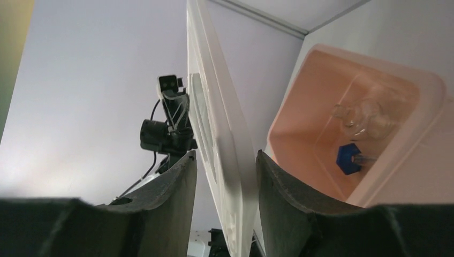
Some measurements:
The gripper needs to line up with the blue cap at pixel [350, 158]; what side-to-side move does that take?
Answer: Right: 208 millimetres.
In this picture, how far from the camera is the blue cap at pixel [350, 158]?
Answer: Approx. 387 millimetres.
